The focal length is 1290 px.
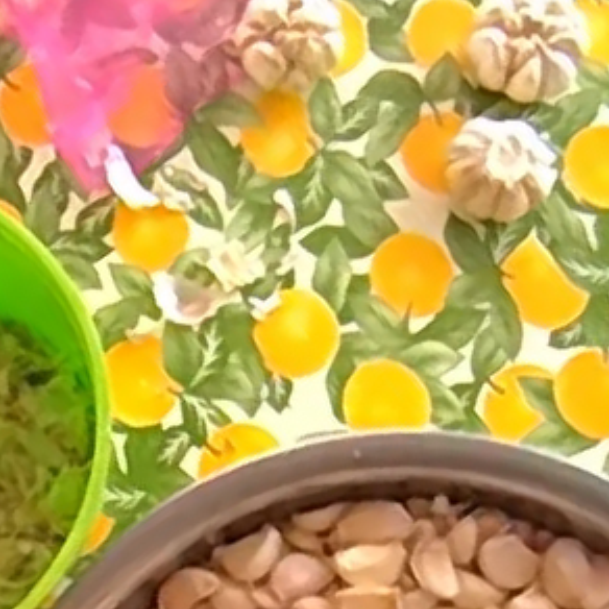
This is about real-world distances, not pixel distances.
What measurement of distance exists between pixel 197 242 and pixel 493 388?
180mm

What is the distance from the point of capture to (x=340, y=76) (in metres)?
0.747

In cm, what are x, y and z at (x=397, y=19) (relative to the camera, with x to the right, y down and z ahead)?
(5.3, -16.4, 75.8)

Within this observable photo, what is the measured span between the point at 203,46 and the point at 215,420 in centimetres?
21.5

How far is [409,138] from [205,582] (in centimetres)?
28.8

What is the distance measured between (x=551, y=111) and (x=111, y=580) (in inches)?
14.63

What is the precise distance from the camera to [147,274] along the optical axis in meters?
0.709

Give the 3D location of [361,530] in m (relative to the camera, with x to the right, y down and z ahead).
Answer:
(0.026, 0.104, 0.588)

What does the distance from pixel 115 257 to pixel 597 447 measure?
0.921ft

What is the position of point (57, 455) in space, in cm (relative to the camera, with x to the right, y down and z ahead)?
(-12.8, 7.8, 66.4)

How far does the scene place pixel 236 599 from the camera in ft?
1.949

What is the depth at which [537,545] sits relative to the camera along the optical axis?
1.973 ft

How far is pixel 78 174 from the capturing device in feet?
2.352

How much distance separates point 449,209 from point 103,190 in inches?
7.57

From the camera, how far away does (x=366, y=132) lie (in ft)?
2.418

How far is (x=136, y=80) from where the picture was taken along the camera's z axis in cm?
72.6

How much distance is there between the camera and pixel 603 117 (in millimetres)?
745

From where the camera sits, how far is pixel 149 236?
0.714m
